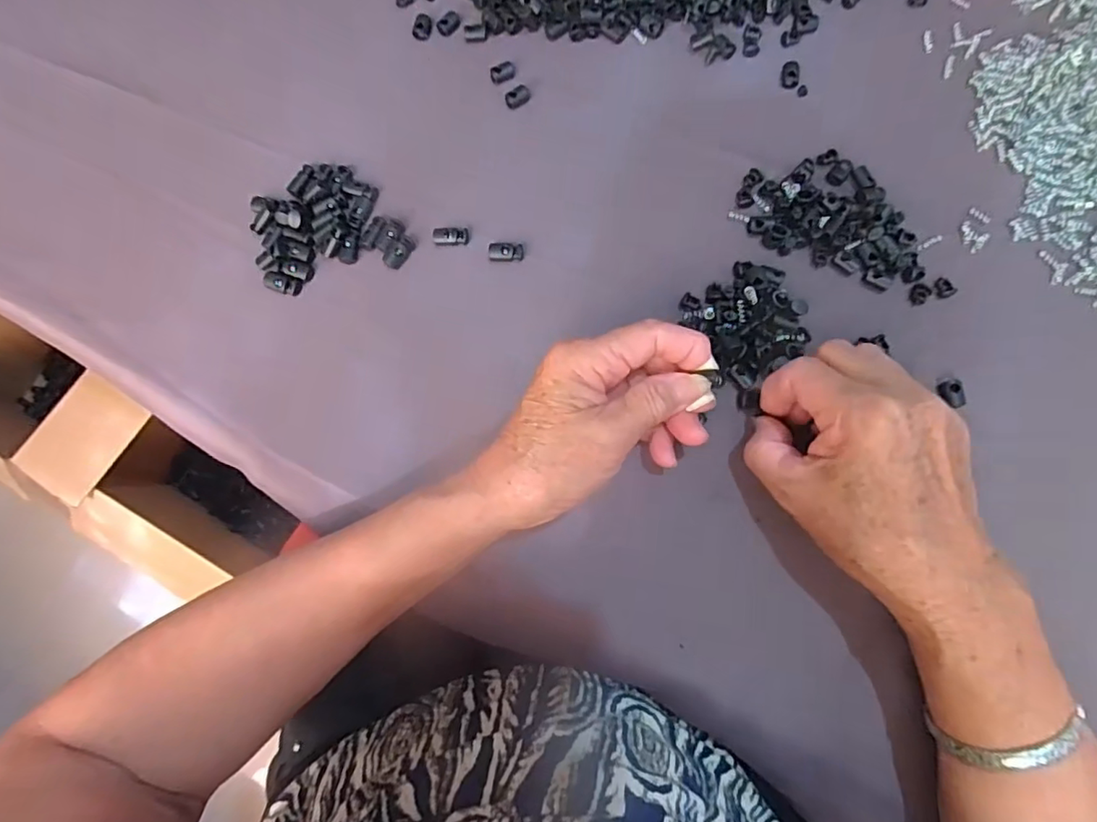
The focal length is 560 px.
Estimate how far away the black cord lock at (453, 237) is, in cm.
34.0
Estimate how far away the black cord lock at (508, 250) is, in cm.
33.7
